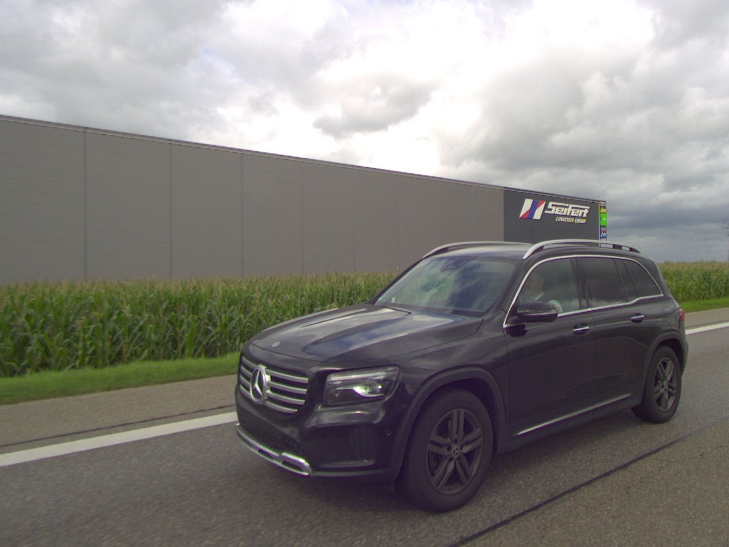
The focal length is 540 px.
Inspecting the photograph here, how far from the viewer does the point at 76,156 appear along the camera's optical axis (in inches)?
1989

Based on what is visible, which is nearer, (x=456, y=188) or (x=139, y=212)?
(x=139, y=212)

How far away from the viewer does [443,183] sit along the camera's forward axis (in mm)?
77118

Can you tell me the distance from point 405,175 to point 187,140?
28.9 meters

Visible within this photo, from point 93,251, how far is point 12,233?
6.05m

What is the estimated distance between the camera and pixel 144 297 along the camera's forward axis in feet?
48.6

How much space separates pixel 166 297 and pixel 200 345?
1316mm

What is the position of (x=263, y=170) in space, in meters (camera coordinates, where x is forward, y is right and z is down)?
(60.93, -11.12, -11.10)

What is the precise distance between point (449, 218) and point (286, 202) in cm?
2624

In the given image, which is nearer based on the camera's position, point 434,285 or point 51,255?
point 434,285

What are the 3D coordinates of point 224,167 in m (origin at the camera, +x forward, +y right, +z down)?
(58.34, -14.69, -10.83)

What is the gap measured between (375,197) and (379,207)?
1.33 meters

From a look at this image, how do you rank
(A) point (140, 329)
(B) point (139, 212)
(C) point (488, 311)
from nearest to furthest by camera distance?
(C) point (488, 311) < (A) point (140, 329) < (B) point (139, 212)

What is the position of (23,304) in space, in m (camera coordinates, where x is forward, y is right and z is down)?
(12.05, -7.14, 0.61)

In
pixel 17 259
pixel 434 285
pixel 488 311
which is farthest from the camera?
pixel 17 259

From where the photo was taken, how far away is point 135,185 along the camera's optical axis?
53.5 meters

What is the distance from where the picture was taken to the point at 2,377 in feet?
35.8

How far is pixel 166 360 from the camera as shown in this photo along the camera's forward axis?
40.8 feet

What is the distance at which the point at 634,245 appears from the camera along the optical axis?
5296 millimetres

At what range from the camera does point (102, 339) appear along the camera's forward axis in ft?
38.9

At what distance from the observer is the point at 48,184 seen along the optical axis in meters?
49.3

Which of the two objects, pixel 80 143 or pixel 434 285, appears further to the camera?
pixel 80 143

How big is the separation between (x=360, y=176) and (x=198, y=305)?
184 feet
